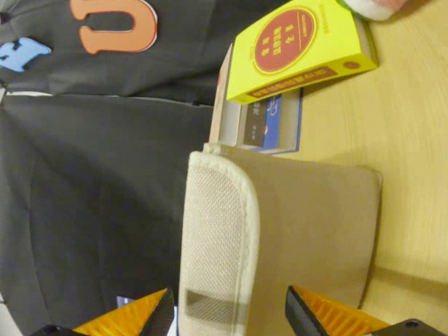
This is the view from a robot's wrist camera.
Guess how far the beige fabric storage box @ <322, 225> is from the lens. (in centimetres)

15.0 cm

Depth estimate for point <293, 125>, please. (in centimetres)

36.5 cm

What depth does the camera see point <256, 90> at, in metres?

0.347 m

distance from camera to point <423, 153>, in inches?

5.7 in

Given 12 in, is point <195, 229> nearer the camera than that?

yes

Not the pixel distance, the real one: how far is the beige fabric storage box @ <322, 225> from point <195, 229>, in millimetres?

89 mm

